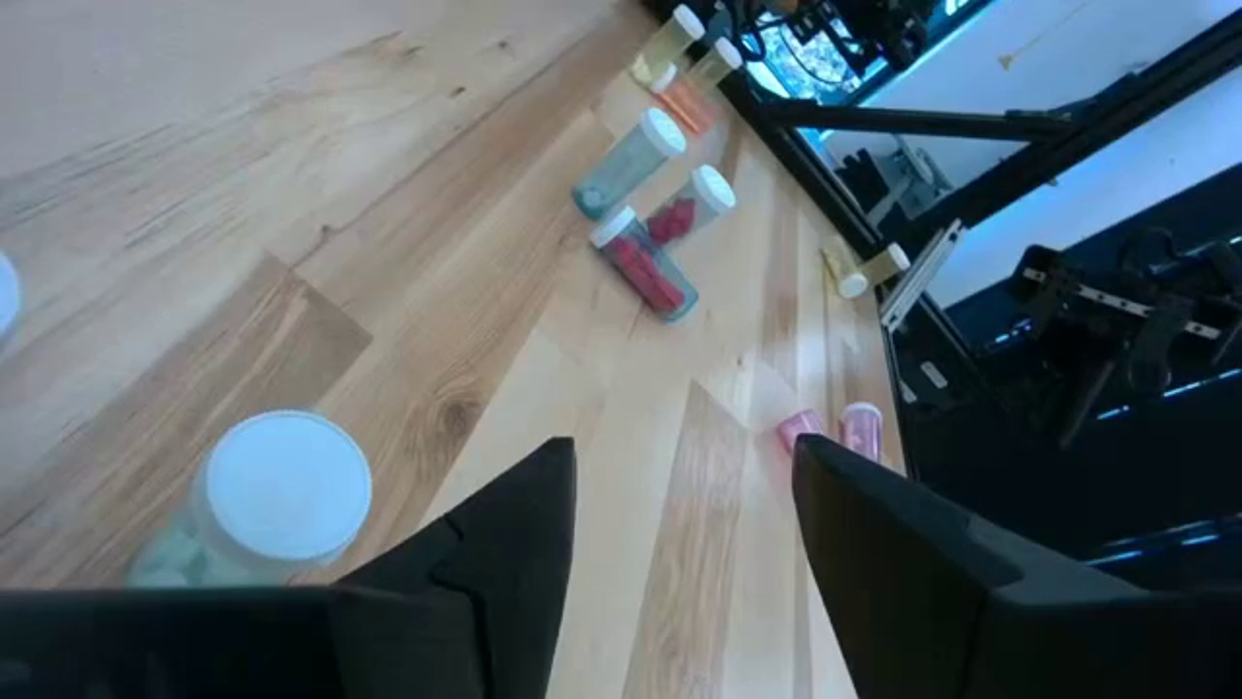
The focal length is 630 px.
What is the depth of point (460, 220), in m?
0.264
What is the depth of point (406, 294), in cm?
22.3
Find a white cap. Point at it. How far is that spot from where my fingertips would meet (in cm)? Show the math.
Where the fingertips would meet: at (685, 466), depth ≈ 11.0 cm
White cap: at (656, 125), depth ≈ 30.5 cm
Ahead = object depth - fingertip depth = 30.5 - 11.0 = 19.5 cm
Right of the fingertips ≈ 0.4 cm
Down from the fingertips ≈ -13.1 cm
Total distance = √(ahead² + right² + down²) = √(19.5² + 0.4² + (-13.1)²) = 23.5 cm
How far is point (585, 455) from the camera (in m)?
0.248
